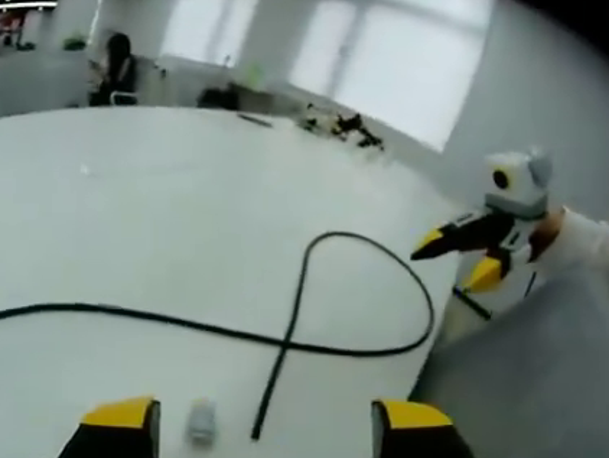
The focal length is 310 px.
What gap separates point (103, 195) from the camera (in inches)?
16.05

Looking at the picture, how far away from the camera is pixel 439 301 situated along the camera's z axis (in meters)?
0.512

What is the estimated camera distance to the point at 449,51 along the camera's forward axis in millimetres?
1936

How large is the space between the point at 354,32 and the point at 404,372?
2.721 metres

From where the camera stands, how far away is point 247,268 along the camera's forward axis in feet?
1.286

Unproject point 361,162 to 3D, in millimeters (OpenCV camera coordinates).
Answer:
(266, -308, 1379)

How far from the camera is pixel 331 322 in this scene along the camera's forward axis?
35.9 cm

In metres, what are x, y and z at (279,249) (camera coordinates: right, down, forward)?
(-0.038, 0.030, 0.461)

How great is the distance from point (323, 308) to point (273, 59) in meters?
2.920

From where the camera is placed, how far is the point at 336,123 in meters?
1.759

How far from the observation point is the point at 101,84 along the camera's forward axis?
200.2 cm

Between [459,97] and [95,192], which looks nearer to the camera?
[95,192]

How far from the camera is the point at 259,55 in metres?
2.746

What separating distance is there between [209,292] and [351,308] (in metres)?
0.188

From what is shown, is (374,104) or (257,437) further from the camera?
(374,104)

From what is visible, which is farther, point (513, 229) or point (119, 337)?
point (513, 229)

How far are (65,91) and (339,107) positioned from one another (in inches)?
82.63

